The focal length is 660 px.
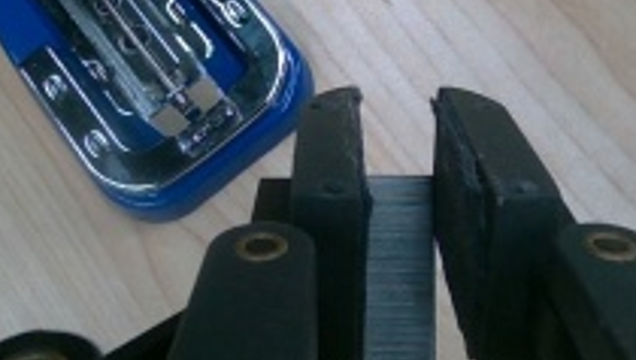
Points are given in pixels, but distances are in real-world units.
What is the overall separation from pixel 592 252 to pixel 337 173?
30 millimetres

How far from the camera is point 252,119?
0.497 ft

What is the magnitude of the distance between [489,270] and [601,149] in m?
0.095

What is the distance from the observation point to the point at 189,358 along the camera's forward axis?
5.9 cm

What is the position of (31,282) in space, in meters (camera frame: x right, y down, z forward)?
(-0.068, 0.024, 0.163)

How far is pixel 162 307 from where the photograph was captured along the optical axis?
160 millimetres

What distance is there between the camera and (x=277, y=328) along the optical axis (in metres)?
0.062

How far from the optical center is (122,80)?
15.0 cm

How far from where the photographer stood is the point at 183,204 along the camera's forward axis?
15.7cm

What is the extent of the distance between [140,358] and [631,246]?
2.11 inches

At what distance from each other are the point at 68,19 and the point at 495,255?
0.392 feet

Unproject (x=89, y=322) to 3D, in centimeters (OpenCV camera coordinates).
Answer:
(-5.4, 3.3, 16.1)

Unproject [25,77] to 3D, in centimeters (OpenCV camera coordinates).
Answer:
(-6.9, -2.5, 15.6)

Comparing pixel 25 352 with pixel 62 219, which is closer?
pixel 25 352

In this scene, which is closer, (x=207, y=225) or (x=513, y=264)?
(x=513, y=264)

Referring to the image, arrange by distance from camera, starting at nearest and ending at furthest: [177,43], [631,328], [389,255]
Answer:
[631,328], [389,255], [177,43]

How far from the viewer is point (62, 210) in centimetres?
16.5

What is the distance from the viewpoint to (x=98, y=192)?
0.541ft

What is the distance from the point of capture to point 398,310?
94 millimetres

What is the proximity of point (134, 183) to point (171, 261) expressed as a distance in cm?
2.3

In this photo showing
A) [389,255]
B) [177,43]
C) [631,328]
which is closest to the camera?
[631,328]

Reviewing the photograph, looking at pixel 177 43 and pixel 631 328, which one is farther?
pixel 177 43

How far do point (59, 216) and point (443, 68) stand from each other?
0.335 ft
